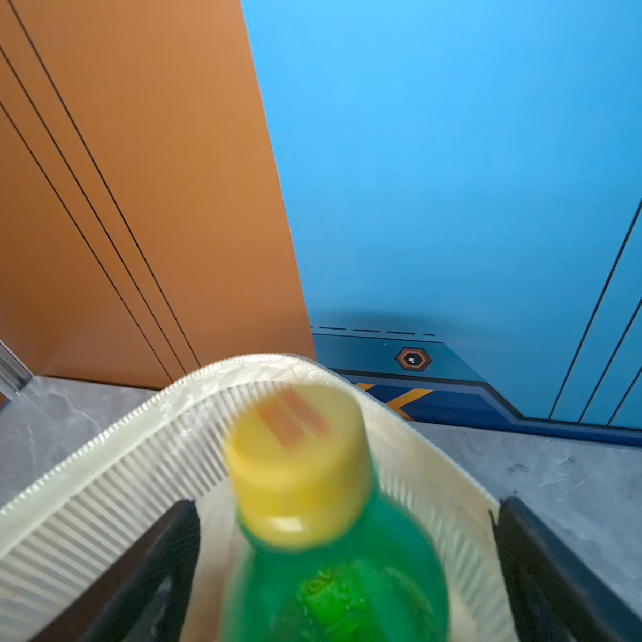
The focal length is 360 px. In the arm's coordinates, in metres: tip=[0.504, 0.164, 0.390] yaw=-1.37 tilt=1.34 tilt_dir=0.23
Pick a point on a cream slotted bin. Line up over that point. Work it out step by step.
Cream slotted bin: at (11, 576)
Going straight down, the gripper lands: below the picture
Gap right in the picture ≈ -0.188 m
Gap up in the picture ≈ 0.022 m
Picture right, in the arm's axes = (cos(yaw), sin(yaw)) = (cos(-1.37), sin(-1.37)) = (0.199, -0.980)
Picture up, in the arm's axes = (-sin(yaw), cos(yaw)) = (0.980, 0.199)
Move = gap right × picture right + gap up × picture up = -0.188 × (0.199, -0.980) + 0.022 × (0.980, 0.199) = (-0.016, 0.189) m
New position = tip + move = (0.504, 0.164) + (-0.016, 0.189) = (0.488, 0.353) m
Distance to move = √((-0.016)² + 0.189²) = 0.190 m
Lined up before moving (within 0.02 m)? 0.190 ≥ 0.02, so no
